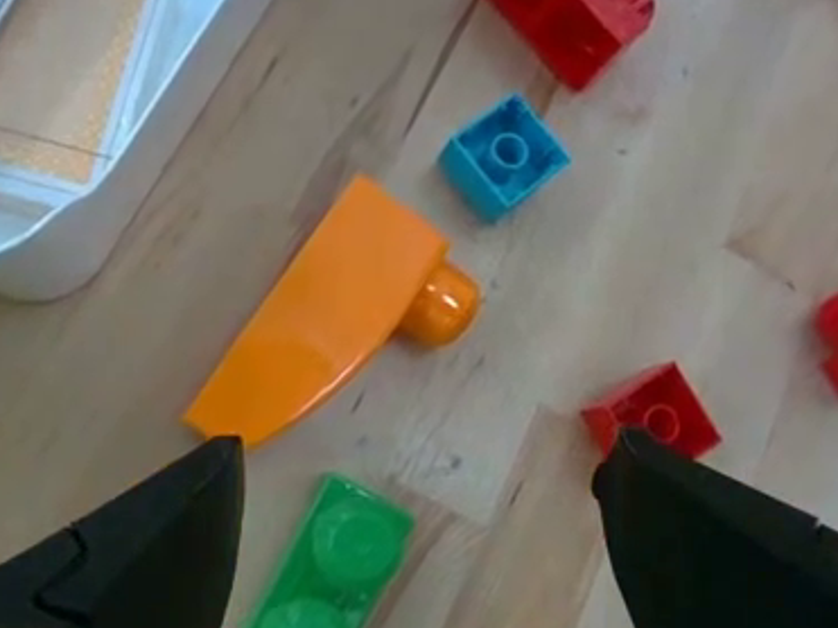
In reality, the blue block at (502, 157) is 0.04 metres wide.
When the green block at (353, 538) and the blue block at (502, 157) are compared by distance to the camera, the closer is the green block.
